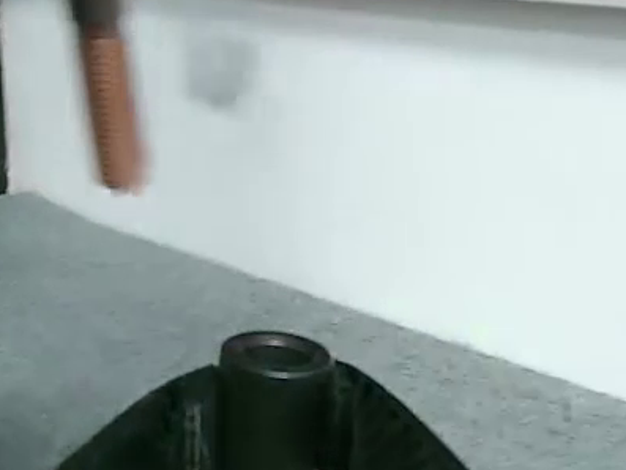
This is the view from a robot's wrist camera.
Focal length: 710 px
What is the depth value of the white wall near column 492, row 185?
Options: 237 mm | 120 mm | 469 mm

469 mm

What is the depth value of the spot at column 254, row 325?
Options: 261 mm | 500 mm

500 mm

What is the depth value of the black sleeve near column 260, row 443?
Options: 280 mm | 174 mm | 109 mm | 68 mm

109 mm

What is the depth value of the spot at column 513, row 141?
Options: 264 mm | 456 mm | 153 mm | 787 mm

456 mm

What is the depth value of the spot at column 336, row 243?
Options: 309 mm | 543 mm | 954 mm

543 mm

What is the depth value of the spot at column 126, row 125?
Options: 74 mm | 120 mm | 46 mm

120 mm

